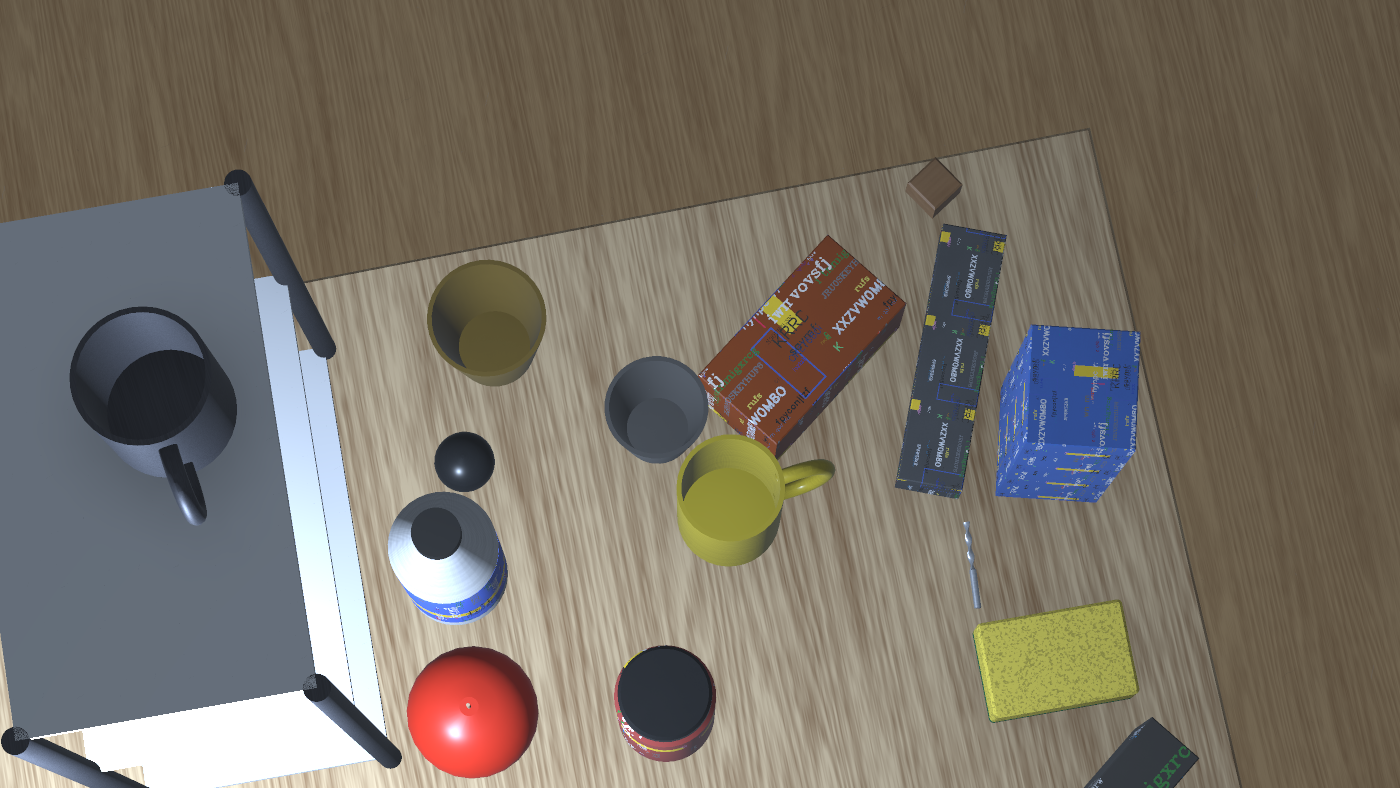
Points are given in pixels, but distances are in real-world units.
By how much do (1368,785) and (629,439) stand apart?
3.193ft

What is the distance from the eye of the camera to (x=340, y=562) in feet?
7.22

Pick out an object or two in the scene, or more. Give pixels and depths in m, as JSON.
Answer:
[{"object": "cube", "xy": [933, 187], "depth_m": 2.231}, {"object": "cup", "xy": [487, 321], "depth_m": 2.235}]

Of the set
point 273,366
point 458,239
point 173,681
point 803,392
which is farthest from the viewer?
point 458,239

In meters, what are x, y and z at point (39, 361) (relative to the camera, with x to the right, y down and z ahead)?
(-0.349, -0.017, 1.782)

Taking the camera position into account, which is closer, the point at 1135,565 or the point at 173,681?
the point at 173,681

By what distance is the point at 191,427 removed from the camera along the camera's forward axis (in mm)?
1684

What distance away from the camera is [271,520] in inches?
69.55

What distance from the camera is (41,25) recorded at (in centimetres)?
302.6

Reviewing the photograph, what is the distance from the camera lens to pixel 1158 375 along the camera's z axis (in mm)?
2970

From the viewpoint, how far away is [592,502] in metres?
2.22

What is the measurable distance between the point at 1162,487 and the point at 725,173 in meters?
0.87

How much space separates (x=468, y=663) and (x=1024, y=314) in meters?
0.44

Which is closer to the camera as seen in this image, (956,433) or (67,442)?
(67,442)

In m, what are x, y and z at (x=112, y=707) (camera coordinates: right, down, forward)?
(-0.304, 0.162, 1.748)

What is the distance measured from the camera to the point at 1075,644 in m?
2.16

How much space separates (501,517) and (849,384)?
246mm

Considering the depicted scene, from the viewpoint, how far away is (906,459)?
7.170ft
